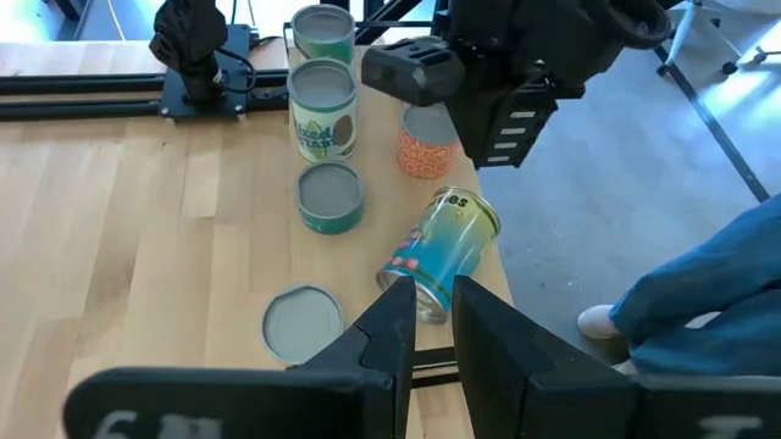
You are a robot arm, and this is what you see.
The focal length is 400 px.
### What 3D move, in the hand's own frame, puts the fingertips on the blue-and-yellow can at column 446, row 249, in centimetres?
right by 3.1, down by 7.2 and forward by 19.3

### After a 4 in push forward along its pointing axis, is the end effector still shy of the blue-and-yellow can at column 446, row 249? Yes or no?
Yes

